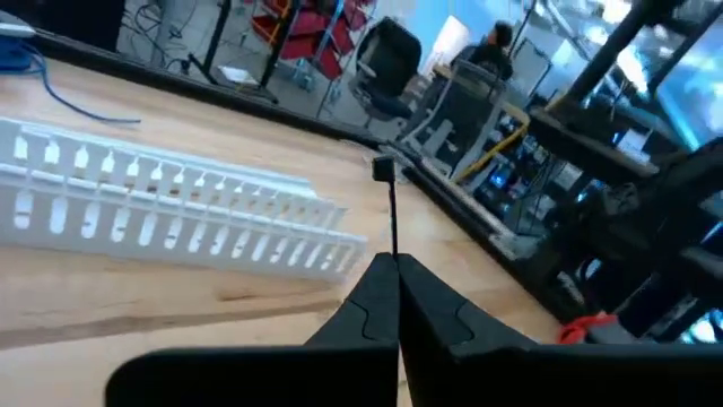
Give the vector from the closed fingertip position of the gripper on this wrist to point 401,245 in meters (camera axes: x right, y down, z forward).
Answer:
(0.034, 0.027, 0.324)

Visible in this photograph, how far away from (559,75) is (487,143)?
133.2 cm

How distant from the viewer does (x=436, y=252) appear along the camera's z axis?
466 millimetres

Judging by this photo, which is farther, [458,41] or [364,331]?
[458,41]

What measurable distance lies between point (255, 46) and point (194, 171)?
3.698m

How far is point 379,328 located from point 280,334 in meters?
0.194

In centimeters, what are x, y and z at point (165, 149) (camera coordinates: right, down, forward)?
(-19.2, -5.5, 35.1)

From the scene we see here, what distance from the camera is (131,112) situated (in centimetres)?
37.7

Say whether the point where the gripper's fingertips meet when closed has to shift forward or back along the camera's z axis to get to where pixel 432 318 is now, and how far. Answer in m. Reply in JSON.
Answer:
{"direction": "back", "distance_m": 0.042}

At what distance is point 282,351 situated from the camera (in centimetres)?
3.5

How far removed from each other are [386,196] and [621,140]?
21.98 inches

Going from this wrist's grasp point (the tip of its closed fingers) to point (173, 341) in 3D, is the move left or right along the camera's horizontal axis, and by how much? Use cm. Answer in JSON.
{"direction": "left", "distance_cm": 11.3}

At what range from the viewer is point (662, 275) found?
2.267 ft

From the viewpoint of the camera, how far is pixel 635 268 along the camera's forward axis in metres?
0.712

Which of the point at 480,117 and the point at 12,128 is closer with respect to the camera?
the point at 12,128

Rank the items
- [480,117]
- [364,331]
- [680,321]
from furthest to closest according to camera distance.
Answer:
[480,117] > [680,321] > [364,331]

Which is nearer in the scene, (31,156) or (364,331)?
(364,331)

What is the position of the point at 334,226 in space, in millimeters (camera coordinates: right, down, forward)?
(-26, 17, 324)

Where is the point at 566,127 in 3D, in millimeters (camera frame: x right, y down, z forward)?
(464, -183, 831)

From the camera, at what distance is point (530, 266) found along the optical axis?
0.510 meters

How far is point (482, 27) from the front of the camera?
11.018ft

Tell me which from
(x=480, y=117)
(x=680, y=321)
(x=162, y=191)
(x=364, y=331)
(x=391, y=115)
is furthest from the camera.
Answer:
(x=391, y=115)

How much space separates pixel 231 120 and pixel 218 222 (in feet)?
0.994

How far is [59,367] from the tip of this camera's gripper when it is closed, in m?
0.161

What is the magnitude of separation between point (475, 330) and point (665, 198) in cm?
47.0

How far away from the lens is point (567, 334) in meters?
0.402

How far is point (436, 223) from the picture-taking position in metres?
0.554
